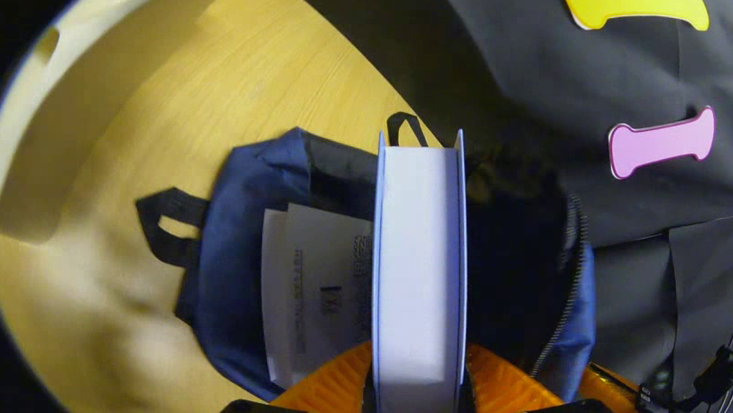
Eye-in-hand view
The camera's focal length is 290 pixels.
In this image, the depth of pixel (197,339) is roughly 0.186 meters.
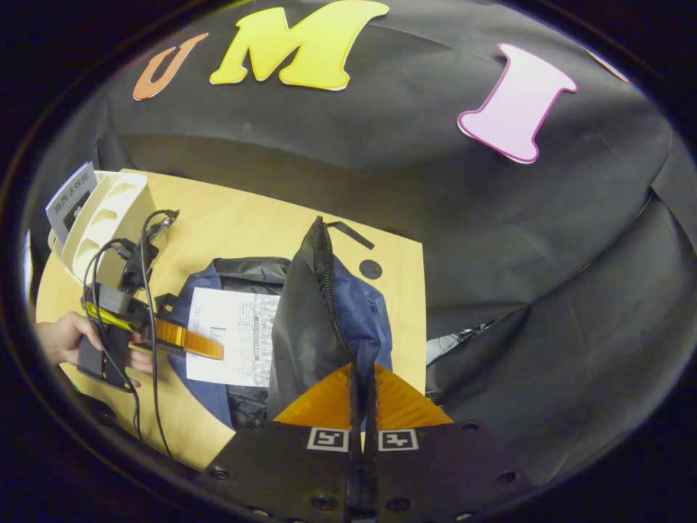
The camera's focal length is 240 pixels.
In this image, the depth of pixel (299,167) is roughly 0.502 meters.
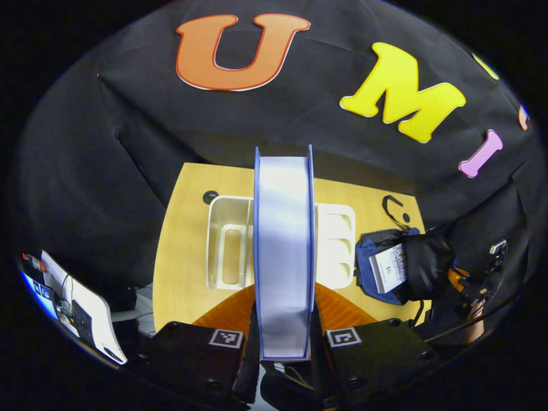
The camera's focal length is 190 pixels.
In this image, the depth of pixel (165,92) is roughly 0.338 meters.
